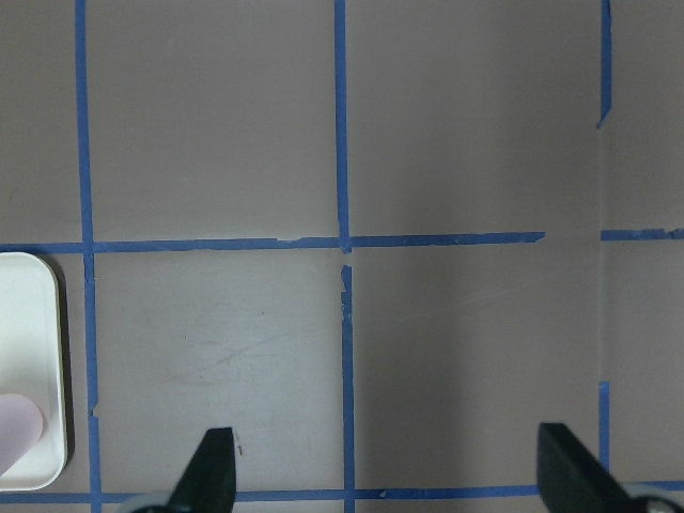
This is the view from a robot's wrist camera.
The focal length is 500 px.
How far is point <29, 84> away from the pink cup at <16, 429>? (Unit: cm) 31.2 cm
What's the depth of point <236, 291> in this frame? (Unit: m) 0.467 m
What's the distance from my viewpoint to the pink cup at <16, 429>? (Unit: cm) 42.4 cm
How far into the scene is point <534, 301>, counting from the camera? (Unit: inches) 18.3 in
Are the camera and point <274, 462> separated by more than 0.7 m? no
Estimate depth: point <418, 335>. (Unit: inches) 18.4 in
